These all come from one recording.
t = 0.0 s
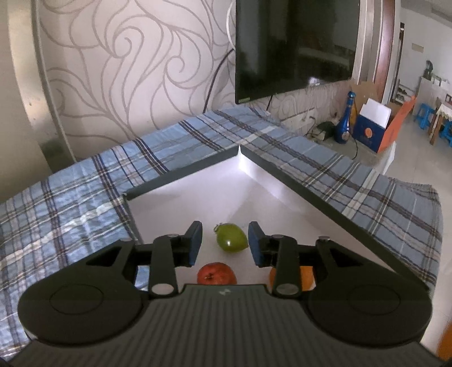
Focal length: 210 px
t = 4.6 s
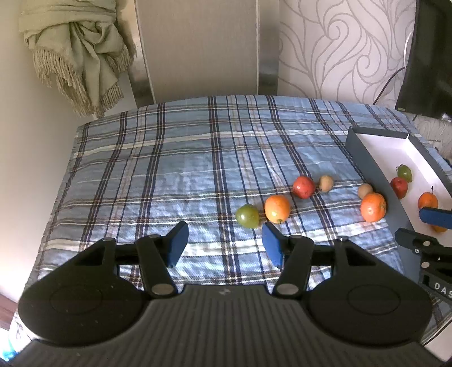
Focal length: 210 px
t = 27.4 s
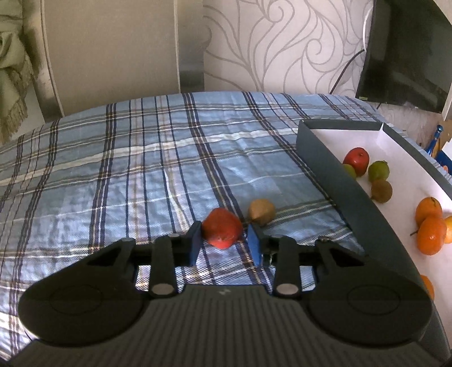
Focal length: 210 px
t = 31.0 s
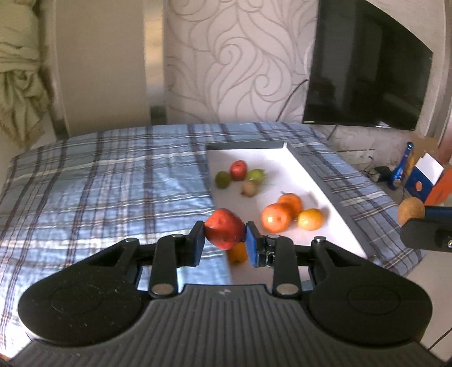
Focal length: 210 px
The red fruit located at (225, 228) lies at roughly 14.0 centimeters from the camera.
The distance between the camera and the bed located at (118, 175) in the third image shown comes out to 22.1 centimeters.
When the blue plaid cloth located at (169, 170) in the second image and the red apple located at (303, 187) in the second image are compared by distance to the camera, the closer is the red apple.
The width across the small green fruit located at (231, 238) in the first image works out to 2.7 centimeters.
